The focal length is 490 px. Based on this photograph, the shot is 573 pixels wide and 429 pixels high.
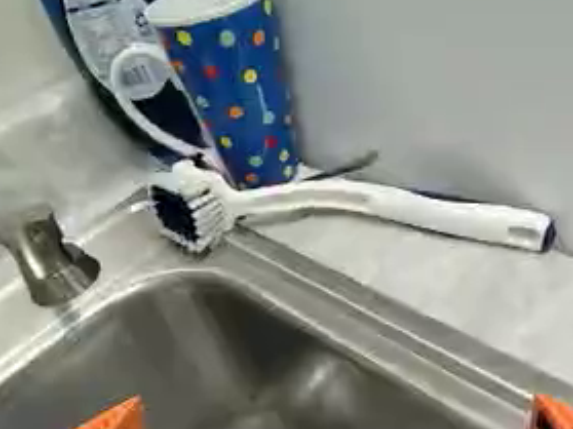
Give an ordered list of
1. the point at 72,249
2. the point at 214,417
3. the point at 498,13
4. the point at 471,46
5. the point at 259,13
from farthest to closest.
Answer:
the point at 214,417 > the point at 72,249 > the point at 259,13 > the point at 471,46 > the point at 498,13

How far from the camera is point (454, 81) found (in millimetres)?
306

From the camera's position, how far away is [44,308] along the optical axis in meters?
0.37

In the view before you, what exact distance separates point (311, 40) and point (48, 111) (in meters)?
0.22

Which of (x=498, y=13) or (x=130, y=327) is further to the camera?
(x=130, y=327)

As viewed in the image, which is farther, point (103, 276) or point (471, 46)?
point (103, 276)

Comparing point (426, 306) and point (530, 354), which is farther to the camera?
point (426, 306)

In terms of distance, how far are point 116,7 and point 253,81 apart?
11.4 cm

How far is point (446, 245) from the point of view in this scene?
32.9cm

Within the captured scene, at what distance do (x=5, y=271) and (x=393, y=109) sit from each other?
0.33 meters

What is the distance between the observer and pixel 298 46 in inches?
15.49

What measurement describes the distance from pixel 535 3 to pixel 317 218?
197mm

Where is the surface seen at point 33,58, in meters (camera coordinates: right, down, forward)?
(-0.203, -0.122, 0.446)

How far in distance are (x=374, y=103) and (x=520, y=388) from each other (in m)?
0.22

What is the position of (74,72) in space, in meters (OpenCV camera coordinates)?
(-0.176, -0.115, 0.459)

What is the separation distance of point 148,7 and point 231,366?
0.885ft

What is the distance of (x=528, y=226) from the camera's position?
297 millimetres

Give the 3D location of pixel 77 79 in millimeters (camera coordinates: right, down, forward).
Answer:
(-174, -110, 455)

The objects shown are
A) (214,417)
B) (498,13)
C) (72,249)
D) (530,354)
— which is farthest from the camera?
(214,417)

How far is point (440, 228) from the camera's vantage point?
33.2 cm

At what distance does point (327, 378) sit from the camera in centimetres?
30.9

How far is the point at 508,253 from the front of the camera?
31.0 cm

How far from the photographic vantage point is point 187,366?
398 mm
